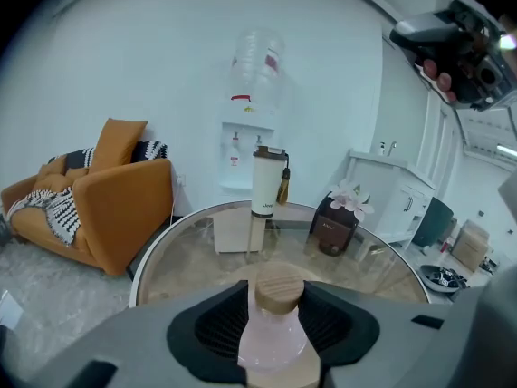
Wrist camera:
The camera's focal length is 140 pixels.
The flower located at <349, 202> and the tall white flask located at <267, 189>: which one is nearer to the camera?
Out of the flower located at <349, 202> and the tall white flask located at <267, 189>, closest to the camera is the flower.
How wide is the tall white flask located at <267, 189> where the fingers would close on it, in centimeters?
In reality, the tall white flask located at <267, 189> is 7.8 cm wide.
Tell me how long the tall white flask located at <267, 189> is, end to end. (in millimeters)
Along its longest axis, the tall white flask located at <267, 189> measures 190 mm.
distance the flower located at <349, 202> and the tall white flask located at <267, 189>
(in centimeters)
The 3D distance between the flower located at <349, 202> and the tall white flask located at <267, 189> comes to 20.5 cm.
